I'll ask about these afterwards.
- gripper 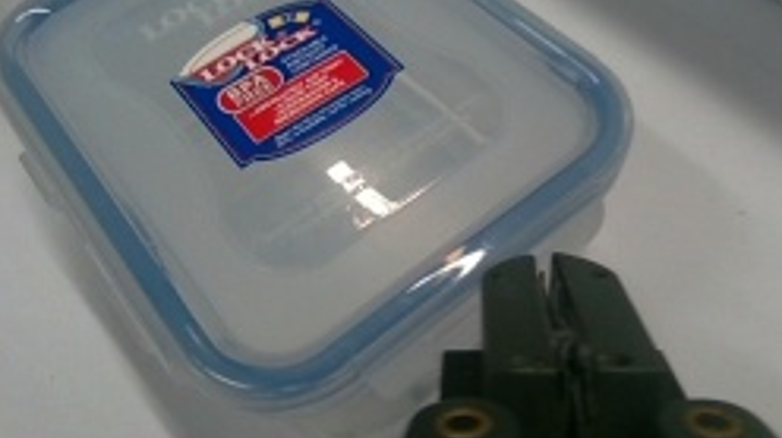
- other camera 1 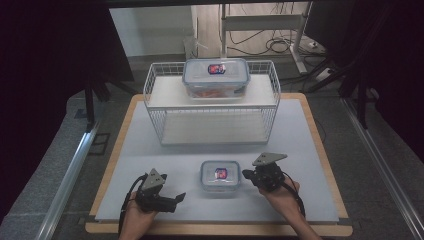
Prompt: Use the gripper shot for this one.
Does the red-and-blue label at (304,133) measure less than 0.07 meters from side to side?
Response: Yes.

